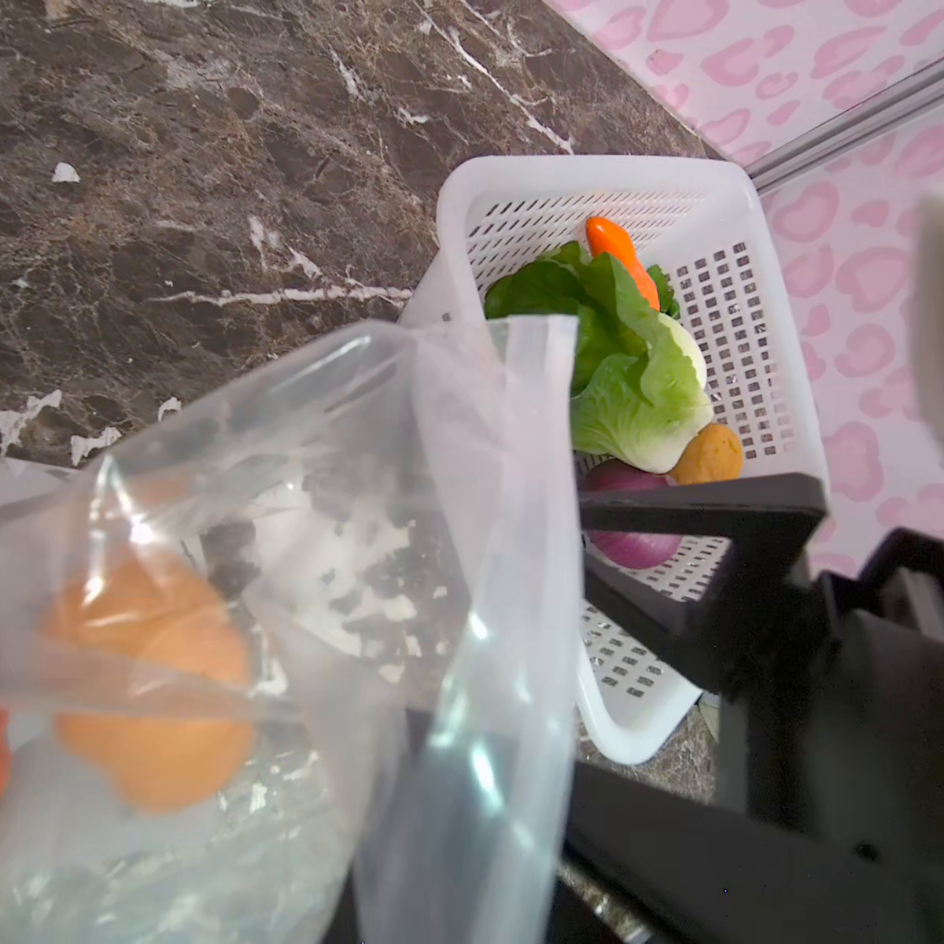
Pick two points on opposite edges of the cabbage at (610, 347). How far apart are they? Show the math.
Actual size ≈ 15.3 cm
Endpoints: (547, 254), (681, 452)
Apparent size = √((681 - 547)² + (452 - 254)²) = 239 px
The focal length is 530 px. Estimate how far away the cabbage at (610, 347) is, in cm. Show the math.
Distance = focal length × actual size / apparent size = 530 × 15.3 / 239 = 33.9 cm
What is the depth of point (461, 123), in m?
0.384
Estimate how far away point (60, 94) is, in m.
0.233
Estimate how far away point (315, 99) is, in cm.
31.1
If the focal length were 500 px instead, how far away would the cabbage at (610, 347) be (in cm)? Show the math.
Distance = focal length × actual size / apparent size = 500 × 15.3 / 239 = 32.0 cm
